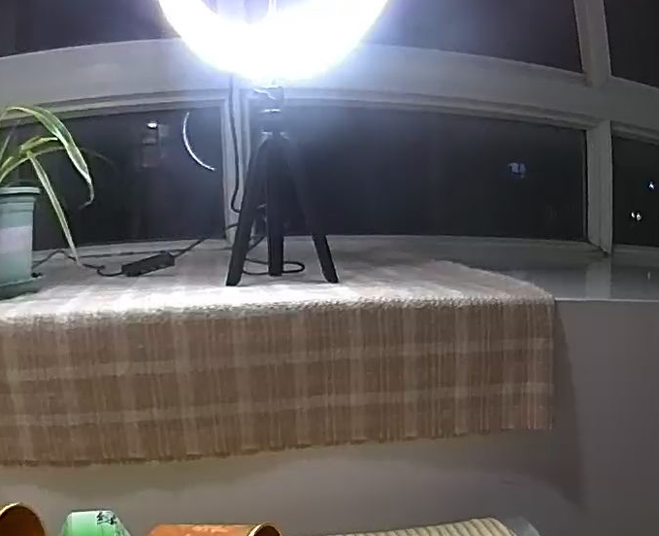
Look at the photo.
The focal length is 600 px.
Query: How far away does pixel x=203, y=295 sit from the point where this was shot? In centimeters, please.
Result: ~52.5 cm
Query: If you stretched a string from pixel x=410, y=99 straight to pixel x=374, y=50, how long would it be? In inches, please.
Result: ~5.4 in
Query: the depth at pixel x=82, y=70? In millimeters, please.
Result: ~1141 mm
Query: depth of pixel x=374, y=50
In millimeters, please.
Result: ~1298 mm
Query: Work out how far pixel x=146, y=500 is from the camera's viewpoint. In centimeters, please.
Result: ~47.5 cm
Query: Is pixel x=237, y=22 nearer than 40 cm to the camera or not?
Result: no
